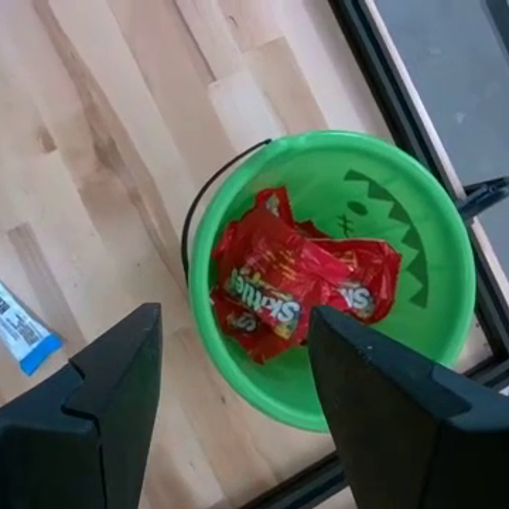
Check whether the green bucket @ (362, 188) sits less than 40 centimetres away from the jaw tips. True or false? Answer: True
